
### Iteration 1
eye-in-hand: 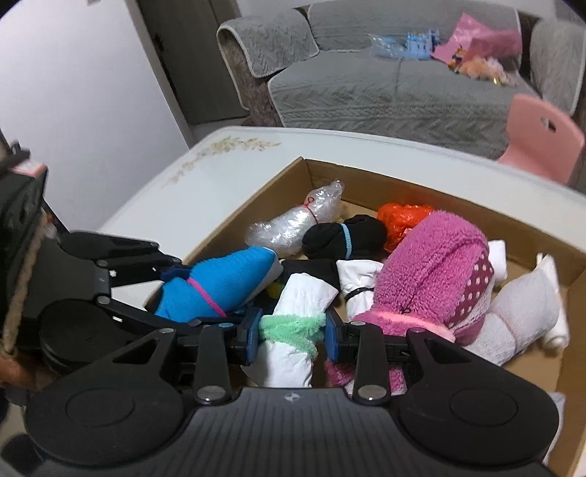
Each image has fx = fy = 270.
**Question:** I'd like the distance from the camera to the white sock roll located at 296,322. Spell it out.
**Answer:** thirteen centimetres

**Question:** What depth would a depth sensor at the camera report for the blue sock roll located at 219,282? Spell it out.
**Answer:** seventeen centimetres


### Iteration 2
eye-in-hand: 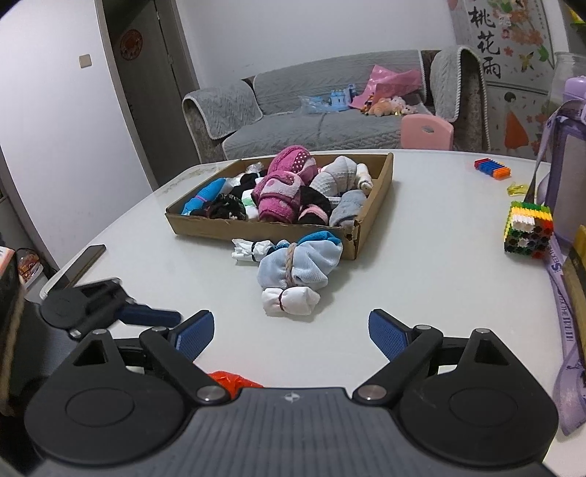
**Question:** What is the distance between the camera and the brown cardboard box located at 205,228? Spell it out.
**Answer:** thirty-seven centimetres

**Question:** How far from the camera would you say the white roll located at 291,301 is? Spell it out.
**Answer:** twenty-three centimetres

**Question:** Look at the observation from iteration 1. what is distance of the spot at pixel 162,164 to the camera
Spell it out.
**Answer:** one hundred thirty-four centimetres

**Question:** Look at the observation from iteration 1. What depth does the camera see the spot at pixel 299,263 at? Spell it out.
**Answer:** twenty centimetres

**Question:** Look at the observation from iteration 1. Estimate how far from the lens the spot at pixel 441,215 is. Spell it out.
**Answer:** fourteen centimetres

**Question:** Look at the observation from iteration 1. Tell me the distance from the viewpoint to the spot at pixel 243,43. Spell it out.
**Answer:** ninety-one centimetres

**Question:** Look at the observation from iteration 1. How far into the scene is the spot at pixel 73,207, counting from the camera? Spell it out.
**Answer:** ninety-seven centimetres

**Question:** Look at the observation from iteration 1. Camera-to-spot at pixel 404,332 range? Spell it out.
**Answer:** twelve centimetres

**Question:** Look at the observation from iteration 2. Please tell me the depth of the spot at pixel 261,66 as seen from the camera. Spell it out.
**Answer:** one hundred sixty-five centimetres

